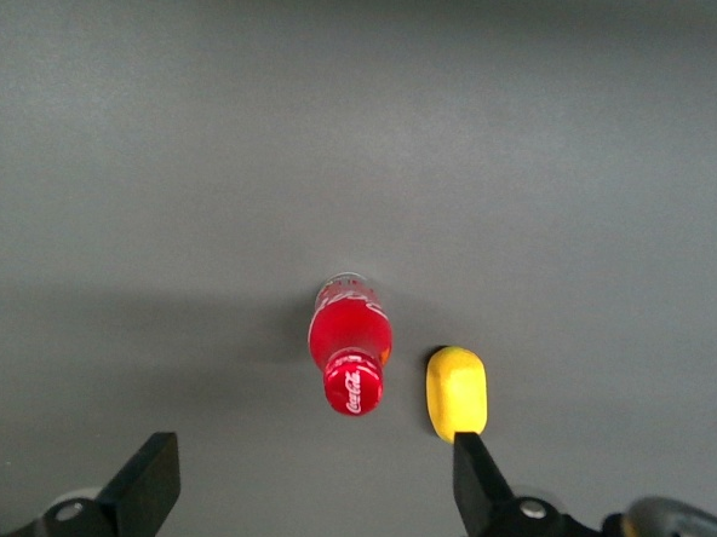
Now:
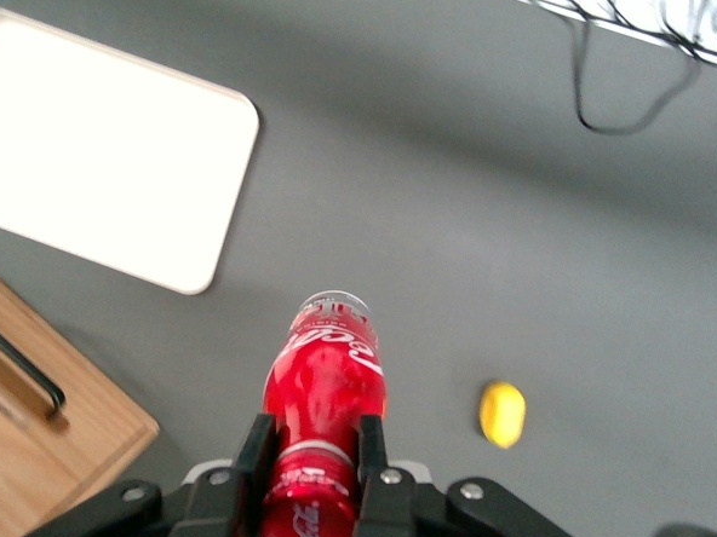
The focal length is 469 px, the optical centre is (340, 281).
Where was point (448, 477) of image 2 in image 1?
[402, 506]
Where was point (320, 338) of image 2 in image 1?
moved
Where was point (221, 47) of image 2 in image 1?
out of view
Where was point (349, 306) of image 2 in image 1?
moved
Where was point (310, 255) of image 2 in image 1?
[101, 208]
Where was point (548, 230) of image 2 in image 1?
[466, 86]
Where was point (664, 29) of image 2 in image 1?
out of view
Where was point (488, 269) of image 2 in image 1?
[387, 169]
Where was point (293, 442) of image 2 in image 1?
moved
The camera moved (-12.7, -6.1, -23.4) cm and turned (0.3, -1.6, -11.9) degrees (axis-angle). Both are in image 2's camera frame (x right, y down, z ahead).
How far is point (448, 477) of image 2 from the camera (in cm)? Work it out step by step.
Same point in image 1: (402, 506)
Lens distortion: small
Corrected for the turn = (402, 506) rotated by (-0.3, 1.6, 11.9) degrees = (367, 519)
Parallax in x = 367 − 448 = -81 px
Pixels from centre = 367 − 340 = 27 px
Depth = (focal length × move right − pixels from centre × move ahead) / parallax = (469 × (-12.7) − 27 × (-23.4)) / (-81) = (-5956.3 − (-631.8)) / (-81) = -5324.5 / (-81) = 65.7 cm
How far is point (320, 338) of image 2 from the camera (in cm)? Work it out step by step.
Same point in image 1: it moved, so can't triangulate
Estimated depth ≈ 18.7 cm
